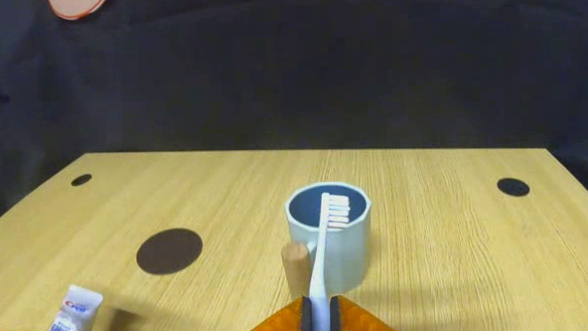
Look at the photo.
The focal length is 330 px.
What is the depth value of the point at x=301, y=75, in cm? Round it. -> 47 centimeters
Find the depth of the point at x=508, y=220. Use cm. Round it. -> 32 centimeters
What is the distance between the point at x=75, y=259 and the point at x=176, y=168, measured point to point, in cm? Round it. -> 27 centimeters
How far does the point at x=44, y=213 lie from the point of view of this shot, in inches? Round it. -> 18 inches
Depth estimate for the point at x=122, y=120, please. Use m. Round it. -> 0.61 meters
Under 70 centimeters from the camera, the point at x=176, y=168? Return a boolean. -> true
